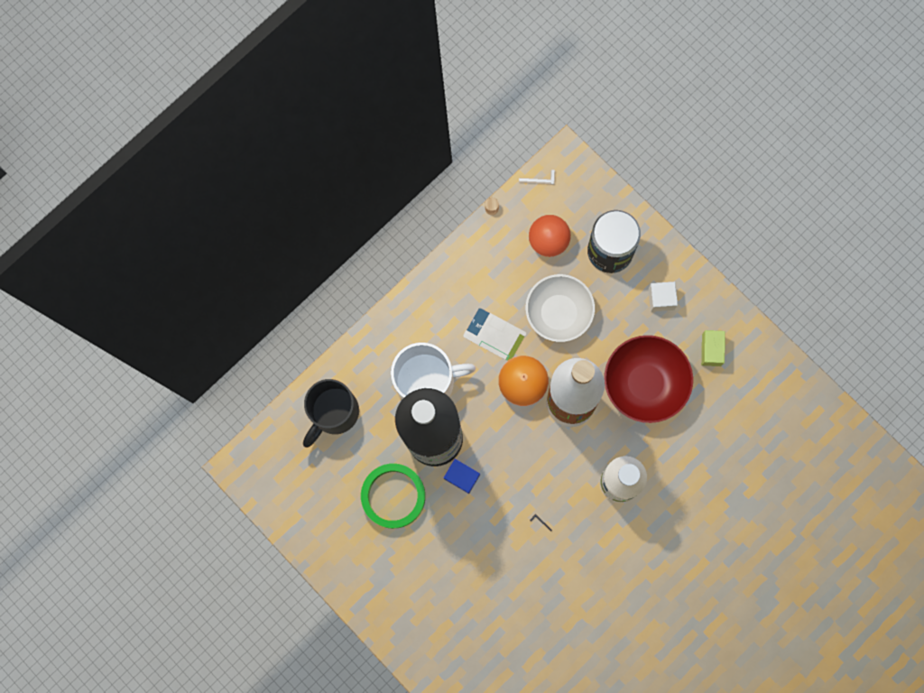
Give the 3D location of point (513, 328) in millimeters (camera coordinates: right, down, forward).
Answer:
(82, -29, 2004)

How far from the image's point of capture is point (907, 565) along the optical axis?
6.298ft

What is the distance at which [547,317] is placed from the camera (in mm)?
2003

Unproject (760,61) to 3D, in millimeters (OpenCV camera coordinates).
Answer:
(710, -678, 3015)

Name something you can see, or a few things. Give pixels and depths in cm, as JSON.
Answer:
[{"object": "bottle", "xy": [429, 426], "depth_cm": 169.6}, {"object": "bowl", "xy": [559, 308], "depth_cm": 200.5}]

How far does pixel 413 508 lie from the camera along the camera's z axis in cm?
193.3

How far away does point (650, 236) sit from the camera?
6.648 feet

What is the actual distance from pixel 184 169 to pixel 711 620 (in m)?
1.052

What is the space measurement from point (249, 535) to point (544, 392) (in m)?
1.140

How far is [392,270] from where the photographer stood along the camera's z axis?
2946 millimetres

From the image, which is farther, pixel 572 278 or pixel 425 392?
pixel 572 278

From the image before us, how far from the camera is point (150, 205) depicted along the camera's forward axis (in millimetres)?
1935

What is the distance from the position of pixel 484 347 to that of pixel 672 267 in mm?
327

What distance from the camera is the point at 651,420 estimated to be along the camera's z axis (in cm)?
193.1

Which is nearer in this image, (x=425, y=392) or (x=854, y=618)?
(x=425, y=392)

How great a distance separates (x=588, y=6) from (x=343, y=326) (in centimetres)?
97.4

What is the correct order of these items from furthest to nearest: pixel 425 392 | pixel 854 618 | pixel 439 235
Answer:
pixel 439 235, pixel 854 618, pixel 425 392

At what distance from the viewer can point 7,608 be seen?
2827 mm
